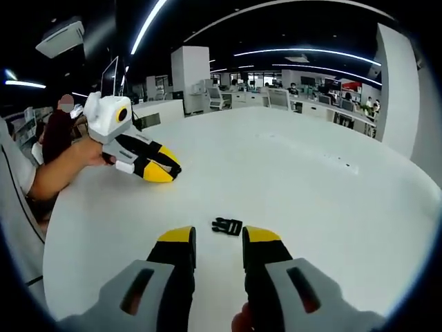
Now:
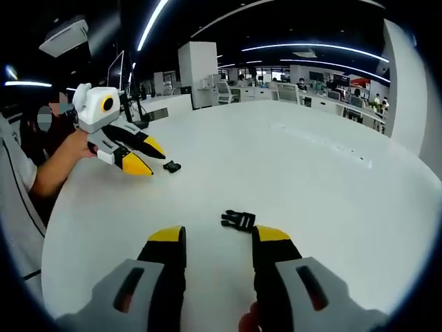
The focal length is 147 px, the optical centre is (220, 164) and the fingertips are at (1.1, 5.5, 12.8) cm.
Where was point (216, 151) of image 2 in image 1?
[208, 160]
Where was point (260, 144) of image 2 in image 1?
[249, 153]
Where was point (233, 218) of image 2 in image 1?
[222, 225]
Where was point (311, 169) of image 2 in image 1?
[298, 178]
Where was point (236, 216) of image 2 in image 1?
[225, 223]
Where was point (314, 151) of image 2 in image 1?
[302, 160]
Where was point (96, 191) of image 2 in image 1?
[100, 197]
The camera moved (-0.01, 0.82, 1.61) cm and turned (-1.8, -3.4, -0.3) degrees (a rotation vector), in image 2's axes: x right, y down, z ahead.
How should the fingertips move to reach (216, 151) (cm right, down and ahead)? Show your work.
In image 1: (208, 160)
Lens distortion: small
Corrected for the turn = (208, 160) rotated by (1.8, 3.4, 0.3) degrees = (217, 155)
Disparity in y = 155 - 151 = 4 px, too small to triangulate
Estimated depth ≈ 27.1 cm
Right of the camera = (x - centre x) · depth / focal length = (216 - 220) · 27.1 / 147 = -0.7 cm
Down from the camera = (y - centre y) · depth / focal length = (151 - 164) · 27.1 / 147 = -2.4 cm
Offset = (right, down, depth) - fingertips = (-0.7, -2.4, 27.1) - (1.1, 5.5, 12.8) = (-1.8, -7.9, 14.3) cm
If I closed now, would that point be between the fingertips? no
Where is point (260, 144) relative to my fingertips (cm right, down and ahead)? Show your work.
In image 1: (249, 153)
Lens distortion: small
Corrected for the turn = (249, 153) rotated by (1.8, 3.4, 0.3) degrees = (258, 148)
Disparity in y = 148 - 144 = 4 px, too small to triangulate
Estimated depth ≈ 28.7 cm
Right of the camera ≈ 8.1 cm
Down from the camera ≈ -4.2 cm
Offset = (right, down, depth) - fingertips = (8.1, -4.2, 28.7) - (1.1, 5.5, 12.8) = (7.0, -9.7, 15.9) cm
If I closed now, would that point be between the fingertips? no
